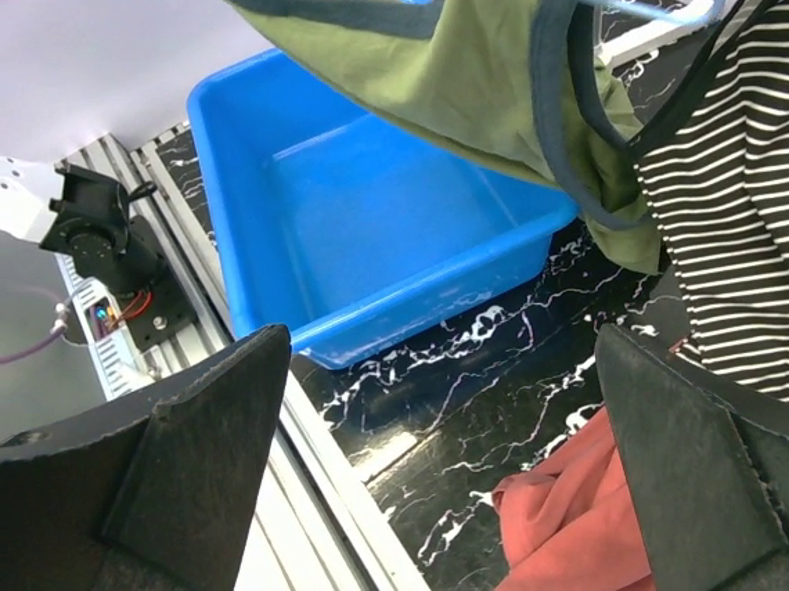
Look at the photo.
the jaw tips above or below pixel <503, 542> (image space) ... above
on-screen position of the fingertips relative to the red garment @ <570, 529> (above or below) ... above
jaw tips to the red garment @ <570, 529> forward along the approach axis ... 0.021m
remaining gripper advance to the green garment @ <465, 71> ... 0.166m
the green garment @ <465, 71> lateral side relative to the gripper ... right
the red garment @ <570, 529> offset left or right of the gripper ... right by 0.089m
